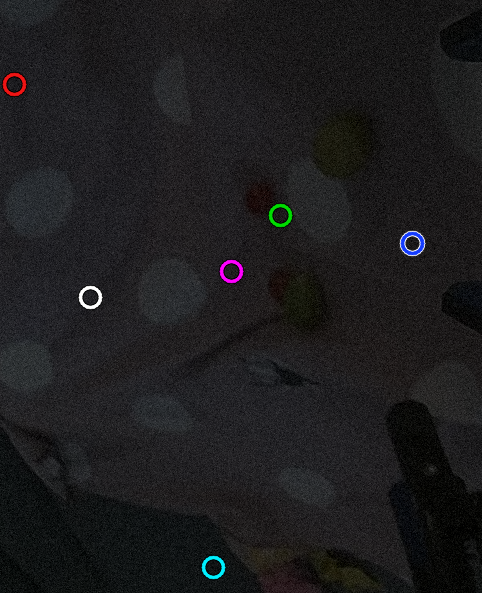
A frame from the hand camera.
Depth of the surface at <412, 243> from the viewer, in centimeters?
About 29.9 cm
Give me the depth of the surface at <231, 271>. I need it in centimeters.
About 46.1 cm
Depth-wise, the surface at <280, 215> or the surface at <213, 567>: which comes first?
The surface at <280, 215>
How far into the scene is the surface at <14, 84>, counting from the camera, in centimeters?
About 38.8 cm
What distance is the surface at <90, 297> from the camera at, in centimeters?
About 49.6 cm
